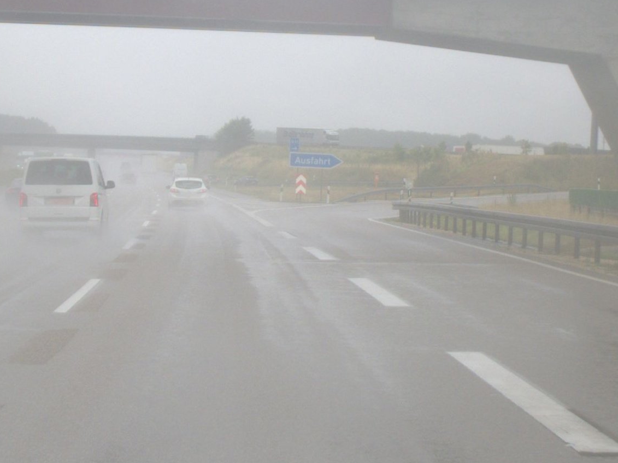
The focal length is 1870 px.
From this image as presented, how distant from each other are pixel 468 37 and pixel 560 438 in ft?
110

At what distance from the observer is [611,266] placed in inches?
1311

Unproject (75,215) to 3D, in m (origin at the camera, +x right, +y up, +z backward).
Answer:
(-5.09, 0.33, -40.61)

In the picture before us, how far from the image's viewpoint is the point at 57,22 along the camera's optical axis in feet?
153

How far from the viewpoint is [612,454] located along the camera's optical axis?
10.7 metres

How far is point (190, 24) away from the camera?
46.5 meters

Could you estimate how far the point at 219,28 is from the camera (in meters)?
46.8

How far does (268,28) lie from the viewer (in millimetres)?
46648

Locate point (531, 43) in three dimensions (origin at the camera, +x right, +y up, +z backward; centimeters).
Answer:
(522, 438, -4410)

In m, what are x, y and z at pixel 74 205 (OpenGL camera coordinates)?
(-5.11, 0.57, -40.68)

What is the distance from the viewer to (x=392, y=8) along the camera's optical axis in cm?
4374

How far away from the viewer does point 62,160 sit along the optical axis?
40296 millimetres

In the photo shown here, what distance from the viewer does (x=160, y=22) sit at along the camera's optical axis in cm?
4654
